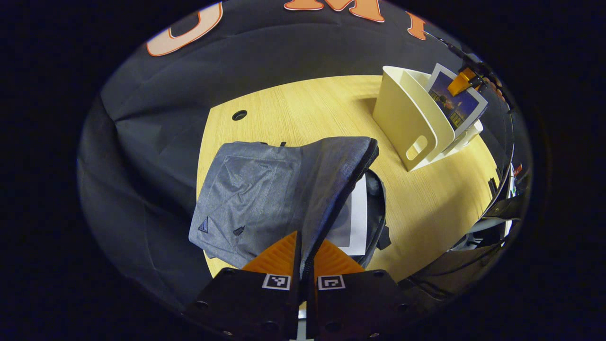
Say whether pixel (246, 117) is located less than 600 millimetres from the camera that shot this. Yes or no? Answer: yes
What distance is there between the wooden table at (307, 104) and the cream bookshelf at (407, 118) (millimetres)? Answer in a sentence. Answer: The distance separating the wooden table at (307, 104) and the cream bookshelf at (407, 118) is roughly 299 millimetres.
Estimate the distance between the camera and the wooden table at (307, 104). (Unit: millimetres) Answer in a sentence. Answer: By my estimate, the wooden table at (307, 104) is 434 millimetres from the camera.
